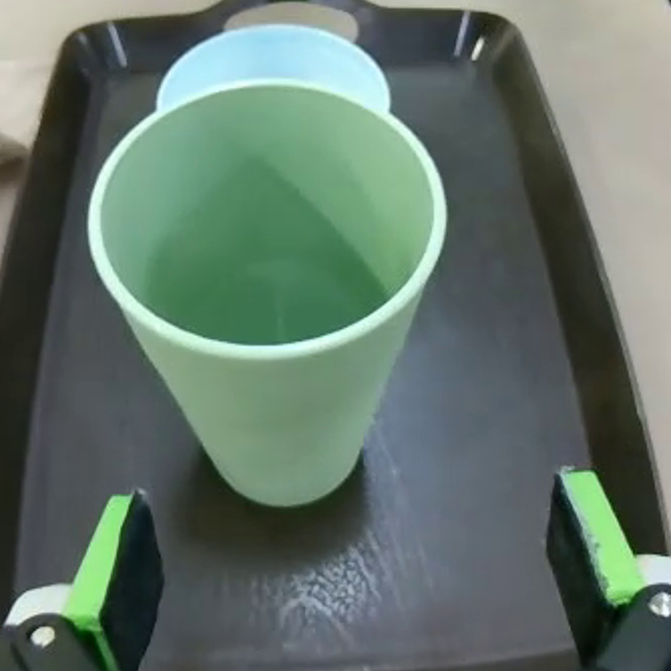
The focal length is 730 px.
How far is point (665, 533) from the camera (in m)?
0.250
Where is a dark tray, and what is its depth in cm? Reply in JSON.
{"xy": [412, 575], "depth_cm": 27.1}
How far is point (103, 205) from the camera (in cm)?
17.8
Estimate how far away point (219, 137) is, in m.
0.207
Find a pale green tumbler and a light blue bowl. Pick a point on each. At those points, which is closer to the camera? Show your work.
Pale green tumbler: pixel (270, 217), depth ≈ 23.8 cm
Light blue bowl: pixel (256, 53), depth ≈ 36.7 cm
Depths: 23.8 < 36.7
Closer: pale green tumbler
